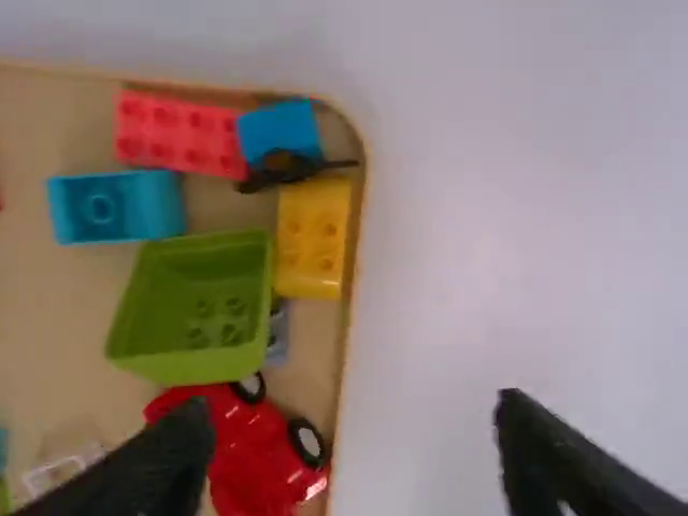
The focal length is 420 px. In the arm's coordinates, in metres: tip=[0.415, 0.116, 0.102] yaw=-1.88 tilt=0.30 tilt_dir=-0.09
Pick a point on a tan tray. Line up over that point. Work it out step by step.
Tan tray: pixel (342, 318)
Going straight down, the gripper lands at: (370, 290)
Gap right in the image: about -0.014 m
Gap up in the image: about -0.015 m
Image right, in the arm's axes = (cos(yaw), sin(yaw)) = (cos(-1.88), sin(-1.88)) = (-0.304, -0.953)
Image up, in the arm's axes = (-sin(yaw), cos(yaw)) = (0.953, -0.304)
Move = gap right * image right + gap up * image up = -0.014 * (-0.304, -0.953) + (-0.015) * (0.953, -0.304) = (-0.010, 0.018) m
Goal = tip + move = (0.415, 0.116) + (-0.010, 0.018) = (0.405, 0.134) m
Distance to move = sqrt((-0.010)^2 + 0.018^2) = 0.021 m
Lined up to begin with (within 0.02 m)? 0.021 >= 0.02, so no
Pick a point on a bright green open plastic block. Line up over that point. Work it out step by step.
Bright green open plastic block: pixel (194, 305)
Going straight down, the gripper lands at: (370, 290)
Gap right in the image: about -0.078 m
Gap up in the image: about -0.001 m
Image right, in the arm's axes = (cos(yaw), sin(yaw)) = (cos(-1.88), sin(-1.88)) = (-0.304, -0.953)
Image up, in the arm's axes = (-sin(yaw), cos(yaw)) = (0.953, -0.304)
Move = gap right * image right + gap up * image up = -0.078 * (-0.304, -0.953) + (-0.001) * (0.953, -0.304) = (0.023, 0.075) m
Goal = tip + move = (0.415, 0.116) + (0.023, 0.075) = (0.438, 0.191) m
Distance to move = sqrt(0.023^2 + 0.075^2) = 0.078 m
Lined up to begin with (within 0.02 m)? 0.078 >= 0.02, so no
